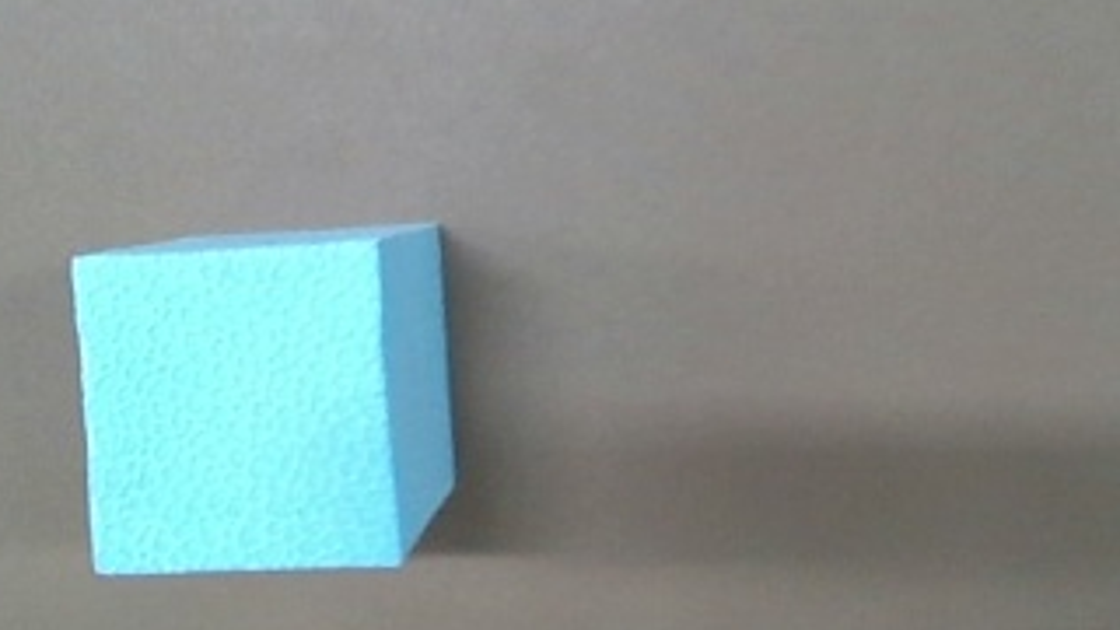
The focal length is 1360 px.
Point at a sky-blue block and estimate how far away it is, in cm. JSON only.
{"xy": [264, 369], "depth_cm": 24.7}
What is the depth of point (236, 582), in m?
0.32
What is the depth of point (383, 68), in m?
0.30
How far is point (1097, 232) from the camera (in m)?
0.29
